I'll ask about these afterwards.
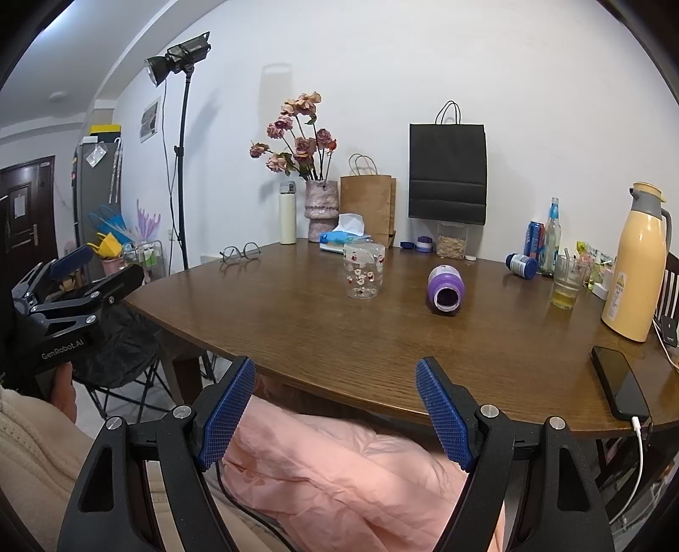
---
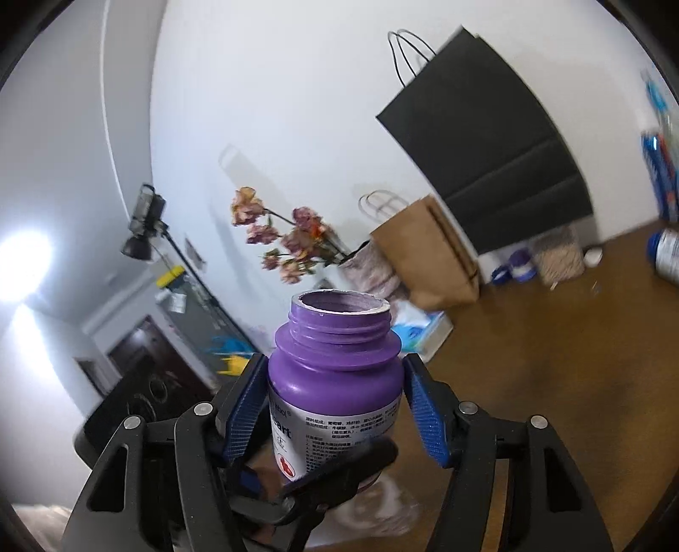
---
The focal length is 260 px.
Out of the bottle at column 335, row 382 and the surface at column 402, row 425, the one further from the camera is the surface at column 402, row 425.
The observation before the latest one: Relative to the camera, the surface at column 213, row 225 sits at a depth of 1379 mm.
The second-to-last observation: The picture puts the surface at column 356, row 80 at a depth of 811 mm.
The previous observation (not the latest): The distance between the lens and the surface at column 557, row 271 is 420 mm.
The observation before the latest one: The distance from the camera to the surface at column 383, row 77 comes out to 766 mm.
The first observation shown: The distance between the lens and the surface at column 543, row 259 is 683 mm.
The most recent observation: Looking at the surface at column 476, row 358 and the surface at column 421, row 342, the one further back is the surface at column 421, row 342.
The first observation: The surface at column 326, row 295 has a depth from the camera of 469 mm.
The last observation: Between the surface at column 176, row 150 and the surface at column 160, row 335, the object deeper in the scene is the surface at column 160, row 335.
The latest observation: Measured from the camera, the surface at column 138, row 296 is 3472 mm away.
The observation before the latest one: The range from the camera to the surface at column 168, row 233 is 1632 mm.
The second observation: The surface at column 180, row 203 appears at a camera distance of 1622 mm.
